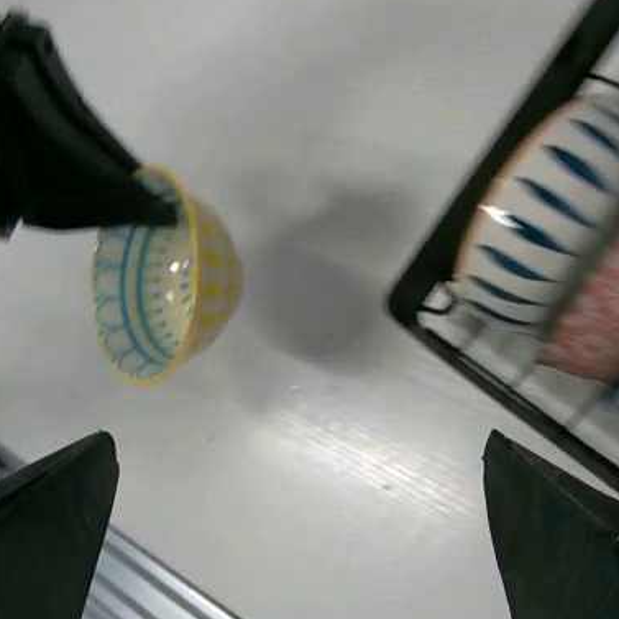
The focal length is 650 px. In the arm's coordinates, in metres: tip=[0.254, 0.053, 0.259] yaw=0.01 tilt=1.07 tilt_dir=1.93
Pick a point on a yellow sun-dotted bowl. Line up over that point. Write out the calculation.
Yellow sun-dotted bowl: pixel (166, 283)
Where the gripper would land: (552, 436)
Error right in the image ≈ -0.209 m
Error up in the image ≈ 0.094 m
Image right, in the arm's axes = (cos(yaw), sin(yaw)) = (cos(0.01), sin(0.01)) = (1.000, 0.010)
Image up, in the arm's axes = (-sin(yaw), cos(yaw)) = (-0.010, 1.000)
Move = error right * image right + error up * image up = -0.209 * (1.000, 0.010) + 0.094 * (-0.010, 1.000) = (-0.210, 0.092) m
New position = tip + move = (0.254, 0.053) + (-0.210, 0.092) = (0.044, 0.145) m
Length of the move = sqrt((-0.210)^2 + 0.092^2) = 0.229 m
Lined up before moving (within 0.02 m)? 0.229 >= 0.02, so no
